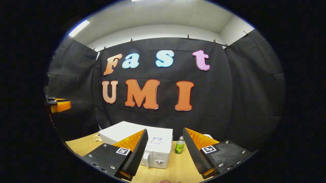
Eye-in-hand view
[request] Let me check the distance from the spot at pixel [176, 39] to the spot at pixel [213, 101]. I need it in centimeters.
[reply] 85.4 centimeters.
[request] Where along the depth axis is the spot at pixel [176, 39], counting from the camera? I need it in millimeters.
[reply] 712 millimeters.
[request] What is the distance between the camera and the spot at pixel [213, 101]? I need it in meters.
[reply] 0.650 meters.
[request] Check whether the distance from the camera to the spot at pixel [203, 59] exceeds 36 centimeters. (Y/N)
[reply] Y.
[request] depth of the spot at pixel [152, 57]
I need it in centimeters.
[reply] 73.1 centimeters.
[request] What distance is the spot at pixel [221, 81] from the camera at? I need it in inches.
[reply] 25.2 inches.
